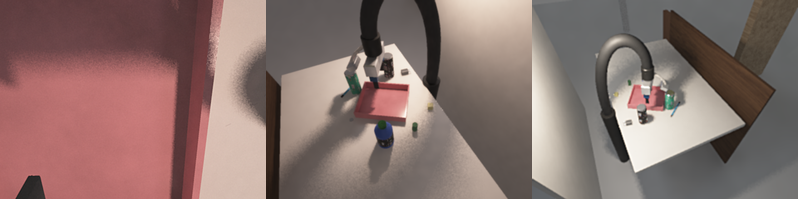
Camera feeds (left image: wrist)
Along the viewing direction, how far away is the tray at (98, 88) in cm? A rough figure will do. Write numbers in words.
Nineteen centimetres
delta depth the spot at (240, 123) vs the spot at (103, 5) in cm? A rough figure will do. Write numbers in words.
Four centimetres
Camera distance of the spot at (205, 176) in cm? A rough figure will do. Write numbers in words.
Twenty-three centimetres
